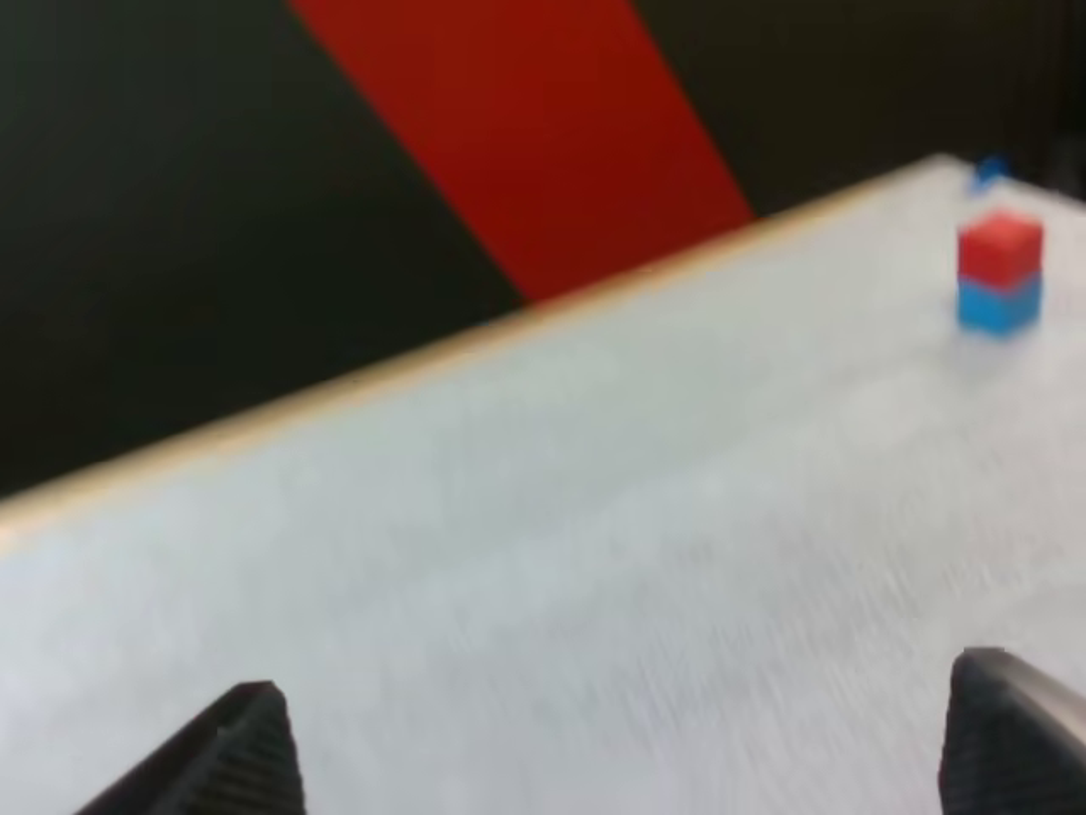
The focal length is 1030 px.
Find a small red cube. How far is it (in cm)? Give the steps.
Position in the image: (1002, 245)
Edges: (1001, 211), (1001, 287)
Span in the image = 287 - 211 = 76 px
Physical span ≈ 5.2 cm
Distance = focal length · physical span / span in the image = 1030 · 5.2 / 76 = 70.5 cm
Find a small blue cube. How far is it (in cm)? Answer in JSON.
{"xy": [990, 309], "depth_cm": 71.8}
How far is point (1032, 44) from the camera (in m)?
1.179
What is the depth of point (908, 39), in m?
1.244
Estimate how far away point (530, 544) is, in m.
0.629
